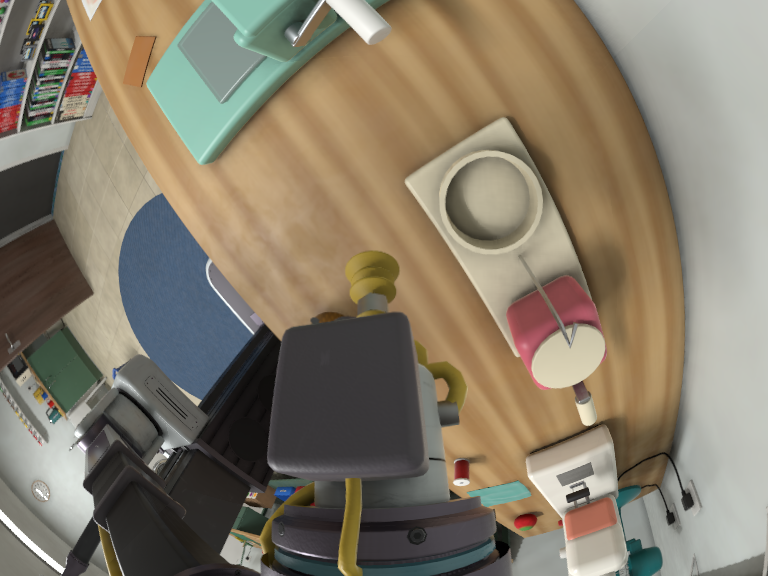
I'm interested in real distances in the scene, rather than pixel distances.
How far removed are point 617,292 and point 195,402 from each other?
293.4cm

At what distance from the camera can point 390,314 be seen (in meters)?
0.07

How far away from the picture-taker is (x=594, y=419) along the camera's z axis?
25.7 centimetres

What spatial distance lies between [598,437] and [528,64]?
56.3 cm

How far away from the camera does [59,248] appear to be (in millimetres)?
1553

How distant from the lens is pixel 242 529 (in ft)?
6.04

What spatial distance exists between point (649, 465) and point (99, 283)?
349.3 centimetres

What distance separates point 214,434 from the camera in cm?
54.0

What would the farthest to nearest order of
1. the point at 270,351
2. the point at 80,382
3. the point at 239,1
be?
1. the point at 80,382
2. the point at 270,351
3. the point at 239,1

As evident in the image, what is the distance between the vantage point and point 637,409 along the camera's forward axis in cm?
37.9

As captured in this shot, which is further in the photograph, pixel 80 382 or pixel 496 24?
pixel 80 382

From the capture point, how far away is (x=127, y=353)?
83.75 inches

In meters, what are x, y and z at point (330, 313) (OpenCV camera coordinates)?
(-0.068, 0.032, 0.372)

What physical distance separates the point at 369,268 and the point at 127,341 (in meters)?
3.10

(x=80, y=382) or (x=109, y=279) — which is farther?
(x=80, y=382)

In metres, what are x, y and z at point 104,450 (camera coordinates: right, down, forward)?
(-0.395, 0.229, 0.238)

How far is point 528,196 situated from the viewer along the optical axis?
256mm

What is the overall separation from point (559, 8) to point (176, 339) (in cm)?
243.3

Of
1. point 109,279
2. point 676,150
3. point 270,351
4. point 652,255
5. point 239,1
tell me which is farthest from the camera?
point 109,279

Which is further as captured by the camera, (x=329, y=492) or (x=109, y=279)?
(x=109, y=279)

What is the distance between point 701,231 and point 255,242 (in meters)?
0.54

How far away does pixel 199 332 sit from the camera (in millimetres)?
1677

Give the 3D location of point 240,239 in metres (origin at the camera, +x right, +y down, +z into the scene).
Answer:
(-0.185, -0.062, 0.348)
